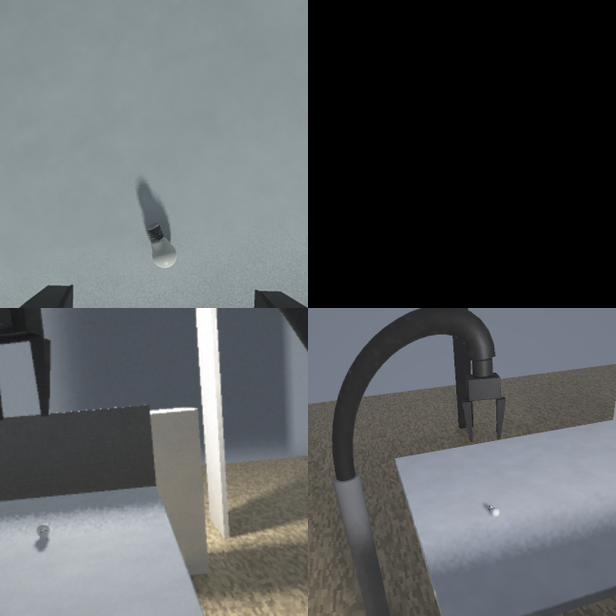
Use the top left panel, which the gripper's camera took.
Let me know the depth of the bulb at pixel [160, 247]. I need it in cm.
30.4 cm
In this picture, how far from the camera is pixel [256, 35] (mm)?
316 mm
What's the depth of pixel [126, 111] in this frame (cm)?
31.5 cm
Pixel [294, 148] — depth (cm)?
32.4 cm
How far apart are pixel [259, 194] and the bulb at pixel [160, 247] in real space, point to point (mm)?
103 mm
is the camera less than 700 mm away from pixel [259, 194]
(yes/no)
Yes
